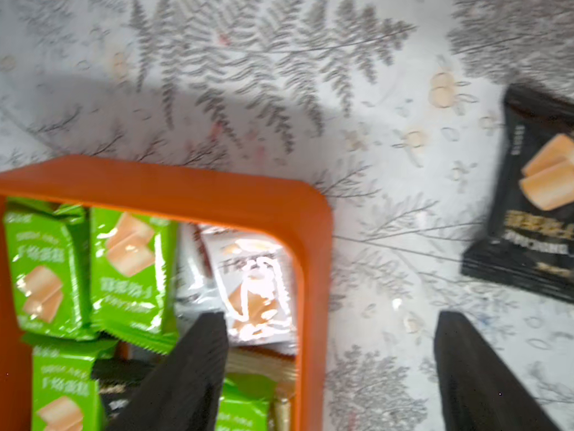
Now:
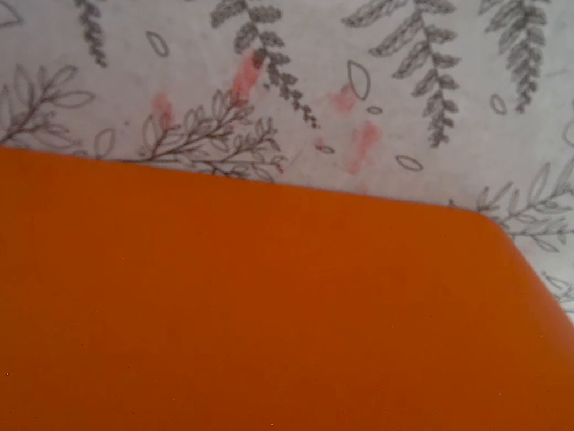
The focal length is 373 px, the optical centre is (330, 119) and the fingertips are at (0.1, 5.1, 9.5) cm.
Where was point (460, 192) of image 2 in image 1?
[304, 174]
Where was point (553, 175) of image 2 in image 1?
[344, 165]
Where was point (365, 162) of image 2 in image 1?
[262, 162]
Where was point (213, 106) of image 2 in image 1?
[205, 142]
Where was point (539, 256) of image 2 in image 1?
[351, 209]
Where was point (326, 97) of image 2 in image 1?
[244, 135]
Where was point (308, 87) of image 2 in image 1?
[237, 132]
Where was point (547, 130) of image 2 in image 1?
[334, 144]
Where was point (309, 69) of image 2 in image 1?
[236, 125]
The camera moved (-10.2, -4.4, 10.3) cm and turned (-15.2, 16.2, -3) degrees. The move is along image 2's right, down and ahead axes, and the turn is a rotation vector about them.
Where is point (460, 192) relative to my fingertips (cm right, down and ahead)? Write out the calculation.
Match in image 1: (304, 174)
Lens distortion: small
With the camera's turn undone = (304, 174) rotated by (15.2, -16.2, 3) degrees = (192, 70)
Disparity in x = 192 − 460 = -268 px
Pixels from centre = 192 − 330 = -138 px
Depth = (focal length × move right − pixels from centre × move ahead) / disparity = (373 × (-10.2) − (-138) × 10.3) / (-268) = (-3804.6 − (-1421.4)) / (-268) = -2383.2 / (-268) = 8.9 cm
Right of the camera = (x − centre x) × depth / focal length = (460 − 330) × 8.9 / 373 = 3.1 cm
Down from the camera = (y − centre y) × depth / focal length = (192 − 119) × 8.9 / 373 = 1.7 cm
From the fingertips = (right, down, depth) − fingertips = (3.1, 1.7, 8.9) − (0.1, 5.1, 9.5) = (3.0, -3.4, -0.6) cm
If I closed now, would that point be between the fingertips? no
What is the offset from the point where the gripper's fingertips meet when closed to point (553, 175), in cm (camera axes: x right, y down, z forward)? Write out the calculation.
Match in image 1: (344, 165)
Lens distortion: small
With the camera's turn undone = (344, 165) rotated by (15.2, -16.2, 3) degrees = (236, 63)
Disparity in x = 236 − 553 = -317 px
Pixels from centre = 236 − 330 = -94 px
Depth = (focal length × move right − pixels from centre × move ahead) / disparity = (373 × (-10.2) − (-94) × 10.3) / (-317) = (-3804.6 − (-968.2)) / (-317) = -2836.4 / (-317) = 8.9 cm
Right of the camera ≈ 5.4 cm
Down from the camera ≈ 1.2 cm
From the fingertips = (right, down, depth) − fingertips = (5.4, 1.2, 8.9) − (0.1, 5.1, 9.5) = (5.3, -3.9, -0.6) cm
If I closed now, would that point be between the fingertips? no
